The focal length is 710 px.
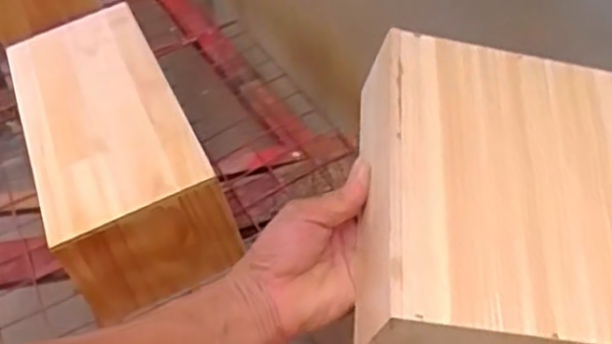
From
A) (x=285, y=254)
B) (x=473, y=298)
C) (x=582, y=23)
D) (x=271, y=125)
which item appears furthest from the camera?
(x=271, y=125)

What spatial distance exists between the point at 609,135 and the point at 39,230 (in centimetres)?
85.3

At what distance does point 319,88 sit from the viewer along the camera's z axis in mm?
1069

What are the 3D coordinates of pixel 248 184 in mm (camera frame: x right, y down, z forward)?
(-82, 18, 1018)

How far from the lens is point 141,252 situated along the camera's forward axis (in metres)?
0.836

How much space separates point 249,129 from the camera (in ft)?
3.604

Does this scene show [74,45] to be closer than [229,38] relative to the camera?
Yes

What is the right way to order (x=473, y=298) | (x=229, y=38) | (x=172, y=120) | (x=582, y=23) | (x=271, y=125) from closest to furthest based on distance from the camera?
(x=473, y=298)
(x=582, y=23)
(x=172, y=120)
(x=271, y=125)
(x=229, y=38)

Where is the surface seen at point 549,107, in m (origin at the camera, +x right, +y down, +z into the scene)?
(0.174, -0.046, 0.507)

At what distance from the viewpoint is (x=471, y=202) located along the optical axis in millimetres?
456

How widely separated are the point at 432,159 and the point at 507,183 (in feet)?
0.177

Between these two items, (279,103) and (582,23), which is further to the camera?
(279,103)

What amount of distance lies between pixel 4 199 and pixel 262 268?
764 millimetres

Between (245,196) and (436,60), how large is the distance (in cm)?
54.7

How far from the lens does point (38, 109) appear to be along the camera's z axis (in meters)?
1.016

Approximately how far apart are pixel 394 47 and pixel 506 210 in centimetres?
13.9

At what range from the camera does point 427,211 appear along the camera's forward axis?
0.443 metres

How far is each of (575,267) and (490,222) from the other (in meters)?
0.060

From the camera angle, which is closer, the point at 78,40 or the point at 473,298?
the point at 473,298

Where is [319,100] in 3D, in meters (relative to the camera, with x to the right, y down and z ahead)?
(0.020, -0.107, 1.062)

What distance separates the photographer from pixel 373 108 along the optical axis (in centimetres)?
51.1

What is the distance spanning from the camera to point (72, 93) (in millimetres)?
1094

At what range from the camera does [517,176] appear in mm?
477
